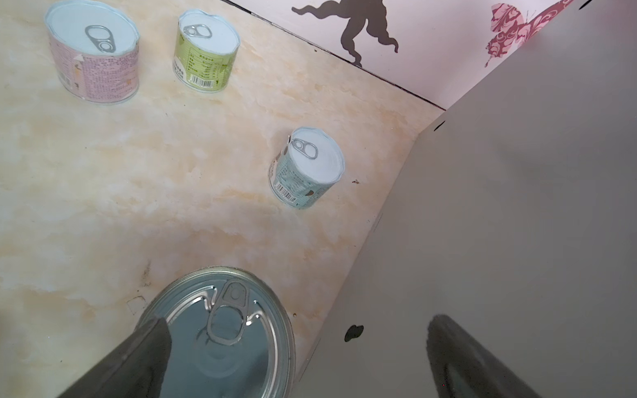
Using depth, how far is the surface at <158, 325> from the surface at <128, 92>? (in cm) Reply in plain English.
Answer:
I'd say 29.0 centimetres.
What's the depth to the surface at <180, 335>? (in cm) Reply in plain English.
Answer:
Depth: 13.8 centimetres.
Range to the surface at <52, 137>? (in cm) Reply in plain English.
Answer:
About 23.3 centimetres.
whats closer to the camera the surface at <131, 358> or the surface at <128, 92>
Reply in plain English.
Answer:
The nearer one is the surface at <131, 358>.
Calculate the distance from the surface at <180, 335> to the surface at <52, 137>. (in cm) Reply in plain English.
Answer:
roughly 23.5 centimetres
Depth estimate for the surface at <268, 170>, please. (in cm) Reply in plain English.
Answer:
It's roughly 34.6 centimetres from the lens.
